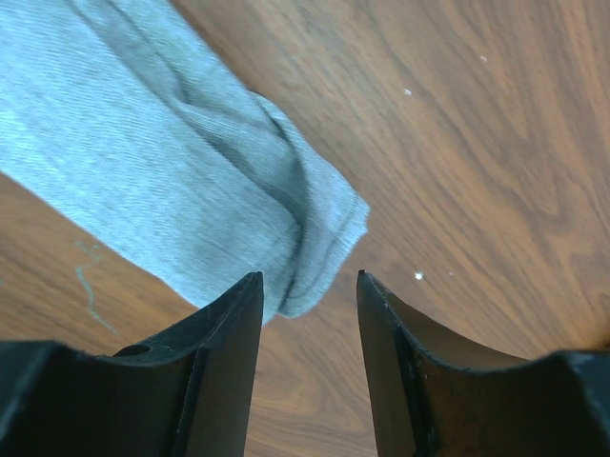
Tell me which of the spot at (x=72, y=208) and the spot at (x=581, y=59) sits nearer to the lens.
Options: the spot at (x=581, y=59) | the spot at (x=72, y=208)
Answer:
the spot at (x=72, y=208)
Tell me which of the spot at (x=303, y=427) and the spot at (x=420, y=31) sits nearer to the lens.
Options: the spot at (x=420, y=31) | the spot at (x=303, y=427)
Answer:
the spot at (x=420, y=31)
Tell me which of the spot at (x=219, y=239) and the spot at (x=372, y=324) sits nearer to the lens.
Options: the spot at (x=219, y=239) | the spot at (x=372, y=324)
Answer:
the spot at (x=372, y=324)
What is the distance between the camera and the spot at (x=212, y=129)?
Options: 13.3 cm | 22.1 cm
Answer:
13.3 cm
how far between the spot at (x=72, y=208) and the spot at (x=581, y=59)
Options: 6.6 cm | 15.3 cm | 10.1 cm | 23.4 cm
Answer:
23.4 cm
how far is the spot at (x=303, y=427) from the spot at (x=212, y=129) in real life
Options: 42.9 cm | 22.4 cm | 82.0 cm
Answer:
22.4 cm
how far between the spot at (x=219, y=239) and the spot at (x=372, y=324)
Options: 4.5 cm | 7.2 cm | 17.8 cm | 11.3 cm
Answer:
7.2 cm
